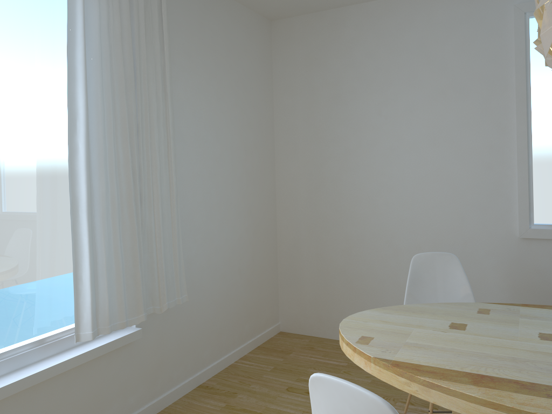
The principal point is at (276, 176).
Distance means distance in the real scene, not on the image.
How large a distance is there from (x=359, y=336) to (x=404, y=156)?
79.3 inches

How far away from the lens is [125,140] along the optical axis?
2.49 meters

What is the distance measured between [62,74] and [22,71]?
0.21m

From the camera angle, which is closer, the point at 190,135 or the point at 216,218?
the point at 190,135

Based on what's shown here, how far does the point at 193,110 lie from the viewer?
3160 millimetres

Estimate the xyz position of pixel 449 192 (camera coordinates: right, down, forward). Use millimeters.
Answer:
(1264, 111, 3481)

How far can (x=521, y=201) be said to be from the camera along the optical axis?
3221 mm

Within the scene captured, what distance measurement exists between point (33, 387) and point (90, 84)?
1.42m

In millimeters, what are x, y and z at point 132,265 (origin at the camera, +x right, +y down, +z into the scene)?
(-747, 461, 2482)

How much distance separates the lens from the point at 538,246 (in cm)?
322

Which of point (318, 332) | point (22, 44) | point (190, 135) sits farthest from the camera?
point (318, 332)

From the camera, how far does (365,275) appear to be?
379cm

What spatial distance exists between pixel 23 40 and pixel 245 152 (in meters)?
1.83

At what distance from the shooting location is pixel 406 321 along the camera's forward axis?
2.07 metres

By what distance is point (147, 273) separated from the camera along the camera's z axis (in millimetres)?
2638

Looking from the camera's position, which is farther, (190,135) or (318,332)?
(318,332)

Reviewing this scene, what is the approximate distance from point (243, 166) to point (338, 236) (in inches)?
38.2

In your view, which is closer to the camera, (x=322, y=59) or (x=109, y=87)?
(x=109, y=87)

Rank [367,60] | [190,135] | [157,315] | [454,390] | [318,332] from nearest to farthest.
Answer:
[454,390]
[157,315]
[190,135]
[367,60]
[318,332]

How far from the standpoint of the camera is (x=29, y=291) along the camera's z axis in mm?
2202

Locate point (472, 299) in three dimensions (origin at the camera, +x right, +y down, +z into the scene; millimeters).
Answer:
(1099, 685, 2667)

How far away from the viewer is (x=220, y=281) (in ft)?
11.1

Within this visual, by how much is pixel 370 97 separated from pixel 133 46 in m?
1.90
